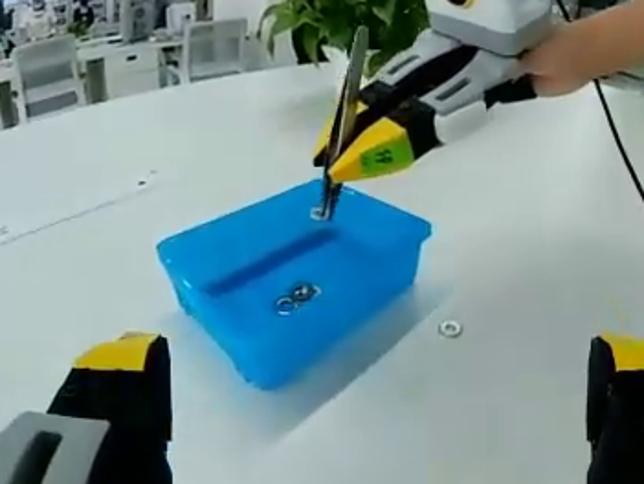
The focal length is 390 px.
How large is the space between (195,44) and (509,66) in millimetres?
2571

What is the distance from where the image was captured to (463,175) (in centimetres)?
46.8

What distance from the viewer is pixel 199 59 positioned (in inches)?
91.82

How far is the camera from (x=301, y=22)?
0.619 metres

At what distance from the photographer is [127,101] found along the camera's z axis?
83.4 centimetres

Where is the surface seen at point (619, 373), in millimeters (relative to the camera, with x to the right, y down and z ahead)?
(72, 38, 74)

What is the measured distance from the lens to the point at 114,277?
0.987 ft

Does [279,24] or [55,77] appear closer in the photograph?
[279,24]

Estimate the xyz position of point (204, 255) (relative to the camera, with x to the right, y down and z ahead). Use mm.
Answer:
(-88, 13, 283)

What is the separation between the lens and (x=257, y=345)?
19.3 cm

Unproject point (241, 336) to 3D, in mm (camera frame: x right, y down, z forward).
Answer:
(-41, 49, 191)

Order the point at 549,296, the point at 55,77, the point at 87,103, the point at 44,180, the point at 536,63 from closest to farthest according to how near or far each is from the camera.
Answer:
1. the point at 536,63
2. the point at 549,296
3. the point at 44,180
4. the point at 55,77
5. the point at 87,103

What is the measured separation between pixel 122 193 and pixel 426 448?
16.40 inches

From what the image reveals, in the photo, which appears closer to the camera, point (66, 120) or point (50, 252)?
point (50, 252)

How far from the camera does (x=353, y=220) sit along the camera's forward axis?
33.3 centimetres

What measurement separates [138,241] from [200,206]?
0.085 meters

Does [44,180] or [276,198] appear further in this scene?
[44,180]

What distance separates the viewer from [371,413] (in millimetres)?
205

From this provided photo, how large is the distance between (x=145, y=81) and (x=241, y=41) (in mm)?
737

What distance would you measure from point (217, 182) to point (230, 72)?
2366 millimetres

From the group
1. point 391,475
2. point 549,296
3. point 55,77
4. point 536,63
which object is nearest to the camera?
point 391,475

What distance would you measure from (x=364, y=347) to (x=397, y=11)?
52.6cm

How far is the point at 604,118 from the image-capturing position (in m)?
0.744
